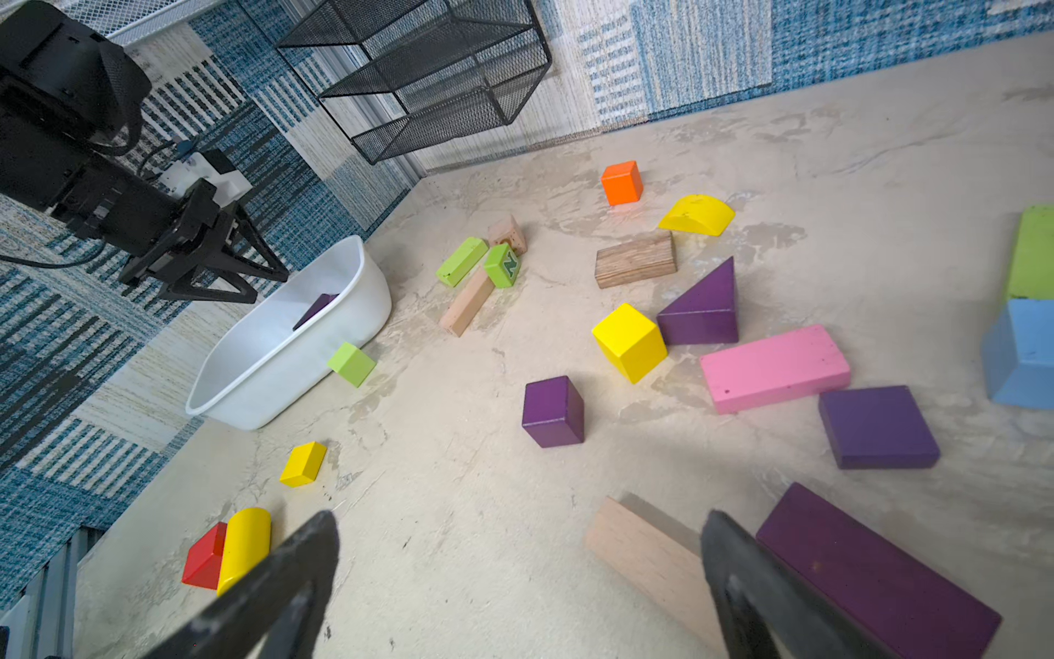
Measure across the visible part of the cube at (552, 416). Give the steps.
True size ≈ 4.1 cm
Edge pixels: (552, 378), (553, 447)
Size in the image = √((553 - 552)² + (447 - 378)²) = 69 px
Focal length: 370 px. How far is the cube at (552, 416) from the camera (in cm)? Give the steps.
Distance from the camera = focal length · true size / size in the image = 370 · 4.1 / 69 = 22.0 cm
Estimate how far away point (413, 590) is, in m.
0.226
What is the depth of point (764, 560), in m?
0.075
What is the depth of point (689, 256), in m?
0.281
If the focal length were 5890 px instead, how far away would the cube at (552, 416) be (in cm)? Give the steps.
Distance from the camera = focal length · true size / size in the image = 5890 · 4.1 / 69 = 350.0 cm
